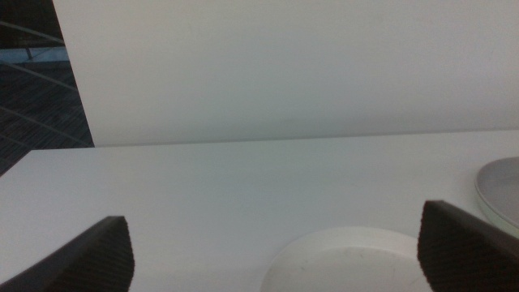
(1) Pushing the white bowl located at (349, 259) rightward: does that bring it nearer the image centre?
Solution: No.
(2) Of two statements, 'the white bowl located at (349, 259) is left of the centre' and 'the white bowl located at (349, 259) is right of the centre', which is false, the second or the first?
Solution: The first.
